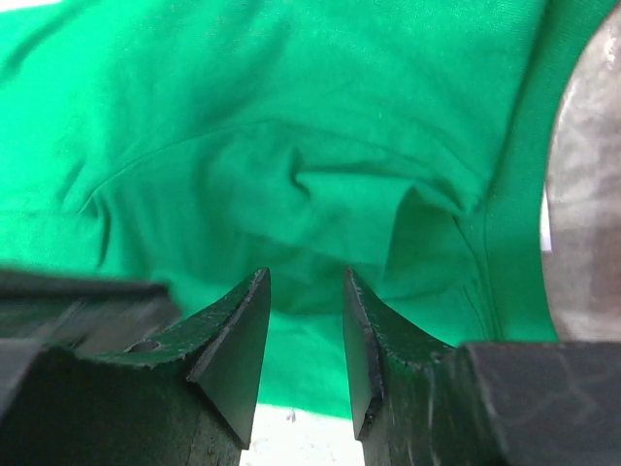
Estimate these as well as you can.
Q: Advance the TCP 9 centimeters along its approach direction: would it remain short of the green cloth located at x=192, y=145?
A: no
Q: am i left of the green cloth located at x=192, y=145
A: no
